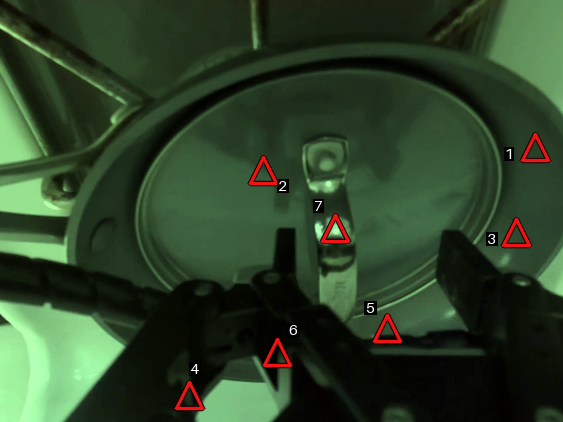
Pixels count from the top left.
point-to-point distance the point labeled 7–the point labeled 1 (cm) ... 7.8
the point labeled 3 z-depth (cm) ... 18.8
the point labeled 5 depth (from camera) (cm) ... 24.4
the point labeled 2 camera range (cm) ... 16.1
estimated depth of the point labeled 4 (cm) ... 9.7
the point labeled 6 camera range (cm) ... 10.5
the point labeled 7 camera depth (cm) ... 14.5
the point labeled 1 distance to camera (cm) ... 15.1
